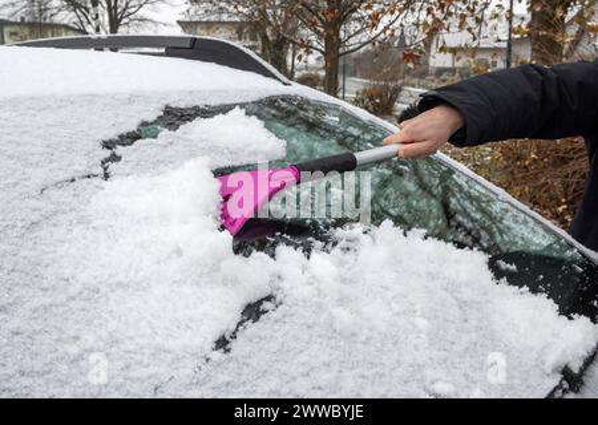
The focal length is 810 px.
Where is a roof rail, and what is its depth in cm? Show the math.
Position in the image: (172, 51)
Opposite edges: (17, 43), (289, 83)
Size in pixels = √((289 - 17)² + (83 - 43)²) = 275 px
Physical size ≈ 95.0 cm
Depth = focal length × physical size / size in pixels = 810 × 95.0 / 275 = 279.8 cm
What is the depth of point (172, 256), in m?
1.832
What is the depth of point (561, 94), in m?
2.281
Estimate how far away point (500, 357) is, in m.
1.825
